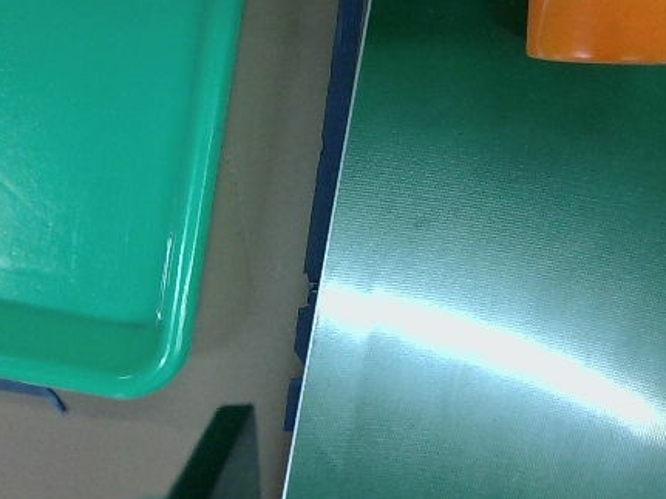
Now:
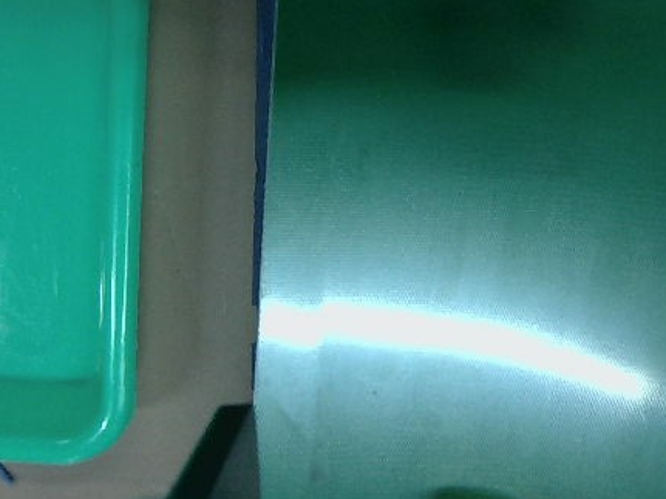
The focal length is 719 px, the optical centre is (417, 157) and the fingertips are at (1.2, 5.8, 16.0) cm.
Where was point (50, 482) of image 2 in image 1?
[100, 415]
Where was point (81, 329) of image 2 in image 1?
[146, 277]
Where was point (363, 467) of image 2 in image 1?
[395, 459]
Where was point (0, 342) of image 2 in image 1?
[70, 279]
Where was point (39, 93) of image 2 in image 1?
[135, 55]
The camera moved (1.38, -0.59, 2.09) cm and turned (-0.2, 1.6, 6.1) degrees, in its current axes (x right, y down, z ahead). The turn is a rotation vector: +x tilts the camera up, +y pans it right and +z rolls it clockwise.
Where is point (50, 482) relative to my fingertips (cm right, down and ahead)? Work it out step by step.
Same point in image 1: (100, 415)
Lens distortion: small
Corrected for the turn = (100, 415) rotated by (0.2, -1.6, -6.1) degrees = (106, 449)
Parallax in x = 106 - 50 = 56 px
Pixels from centre = 106 - 417 = -311 px
Depth = (focal length × move right - pixels from centre × move ahead) / parallax = (719 × 1.38 - (-311) × 2.09) / 56 = (992.22 - (-649.99)) / 56 = 1642.21 / 56 = 29.3 cm
Right of the camera = (x - centre x) × depth / focal length = (50 - 417) × 29.3 / 719 = -15.0 cm
Down from the camera = (y - centre y) × depth / focal length = (482 - 157) × 29.3 / 719 = 13.2 cm
Offset = (right, down, depth) - fingertips = (-15.0, 13.2, 29.3) - (1.2, 5.8, 16.0) = (-16.2, 7.4, 13.3) cm
Would closing now pinch that exact spot? no
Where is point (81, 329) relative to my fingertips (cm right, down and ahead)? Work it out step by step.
Same point in image 1: (146, 277)
Lens distortion: small
Corrected for the turn = (146, 277) rotated by (0.2, -1.6, -6.1) degrees = (137, 305)
Parallax in x = 137 - 81 = 56 px
Pixels from centre = 137 - 417 = -280 px
Depth = (focal length × move right - pixels from centre × move ahead) / parallax = (719 × 1.38 - (-280) × 2.09) / 56 = (992.22 - (-585.2)) / 56 = 1577.42 / 56 = 28.2 cm
Right of the camera = (x - centre x) × depth / focal length = (81 - 417) × 28.2 / 719 = -13.2 cm
Down from the camera = (y - centre y) × depth / focal length = (329 - 157) × 28.2 / 719 = 6.7 cm
Offset = (right, down, depth) - fingertips = (-13.2, 6.7, 28.2) - (1.2, 5.8, 16.0) = (-14.4, 0.9, 12.2) cm
Would closing now pinch that exact spot? no
